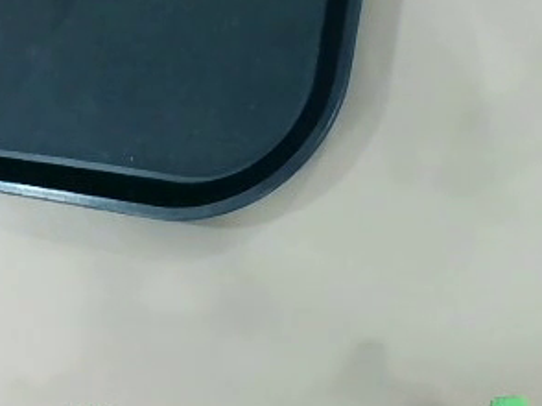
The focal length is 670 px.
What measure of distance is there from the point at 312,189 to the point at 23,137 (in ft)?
0.394

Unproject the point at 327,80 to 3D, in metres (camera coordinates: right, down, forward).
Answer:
(0.019, -0.042, 0.224)

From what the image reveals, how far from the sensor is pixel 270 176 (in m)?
0.221

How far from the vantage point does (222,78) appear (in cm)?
23.9

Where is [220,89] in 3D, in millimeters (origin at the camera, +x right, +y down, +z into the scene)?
(-18, -41, 239)

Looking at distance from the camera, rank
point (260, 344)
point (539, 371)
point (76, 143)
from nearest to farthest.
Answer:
1. point (539, 371)
2. point (260, 344)
3. point (76, 143)

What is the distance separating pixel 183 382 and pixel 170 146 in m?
0.086

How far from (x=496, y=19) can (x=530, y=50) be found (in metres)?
0.016

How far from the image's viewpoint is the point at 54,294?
251 mm

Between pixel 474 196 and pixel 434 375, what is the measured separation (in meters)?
0.062

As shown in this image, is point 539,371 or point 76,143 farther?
point 76,143

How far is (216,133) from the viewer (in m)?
0.237

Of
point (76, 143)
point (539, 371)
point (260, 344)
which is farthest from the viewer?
point (76, 143)

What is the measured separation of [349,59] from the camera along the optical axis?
0.727 ft

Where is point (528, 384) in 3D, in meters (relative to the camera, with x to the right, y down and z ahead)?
(0.086, 0.060, 0.206)

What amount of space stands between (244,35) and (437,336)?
126 millimetres

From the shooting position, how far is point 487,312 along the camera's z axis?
0.212m

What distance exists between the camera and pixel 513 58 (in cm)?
21.8

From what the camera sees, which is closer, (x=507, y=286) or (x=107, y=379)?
(x=507, y=286)

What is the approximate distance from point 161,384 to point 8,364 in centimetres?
6.9

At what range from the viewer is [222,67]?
239mm

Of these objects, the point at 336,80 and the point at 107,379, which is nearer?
the point at 336,80

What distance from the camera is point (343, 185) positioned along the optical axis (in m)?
0.228
